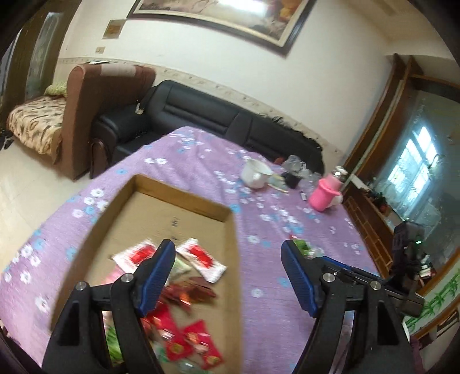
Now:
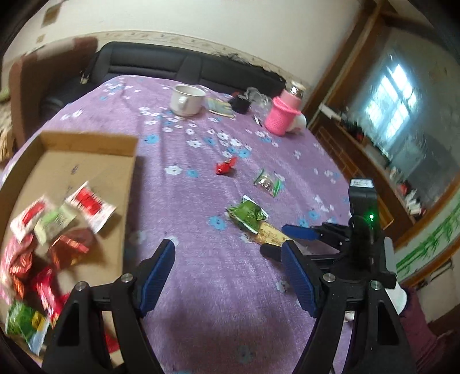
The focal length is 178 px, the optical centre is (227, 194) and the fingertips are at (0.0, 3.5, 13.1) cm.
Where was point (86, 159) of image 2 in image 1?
[183, 214]
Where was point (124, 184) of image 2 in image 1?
[221, 246]
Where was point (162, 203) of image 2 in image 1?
[249, 264]
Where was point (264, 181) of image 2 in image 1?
[311, 253]
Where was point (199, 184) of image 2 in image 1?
[271, 253]
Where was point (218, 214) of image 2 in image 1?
[284, 276]
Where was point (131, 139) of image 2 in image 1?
[227, 210]
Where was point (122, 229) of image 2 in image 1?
[231, 283]
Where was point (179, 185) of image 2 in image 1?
[259, 253]
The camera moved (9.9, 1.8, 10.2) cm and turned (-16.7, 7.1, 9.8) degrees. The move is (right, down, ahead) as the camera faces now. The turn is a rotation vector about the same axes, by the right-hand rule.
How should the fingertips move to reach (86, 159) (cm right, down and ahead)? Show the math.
Match in image 1: (183, 214)
Lens distortion: too large to triangulate
Depth ≈ 20.5 cm
Right of the camera ≈ -21.8 cm
Down from the camera ≈ -5.5 cm
Offset = (right, down, depth) − fingertips = (-21.8, -5.5, 20.5) − (0.0, 3.5, 13.1) = (-21.8, -9.0, 7.4) cm
If I closed now, would that point be between the fingertips? no
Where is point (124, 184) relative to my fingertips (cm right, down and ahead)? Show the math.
Match in image 1: (221, 246)
Lens distortion: too large to triangulate
Depth ≈ 21.2 cm
Right of the camera ≈ -14.1 cm
Down from the camera ≈ -1.4 cm
Offset = (right, down, depth) − fingertips = (-14.1, -1.4, 21.2) − (0.0, 3.5, 13.1) = (-14.1, -4.9, 8.1) cm
If I closed now, would that point be between the fingertips? no
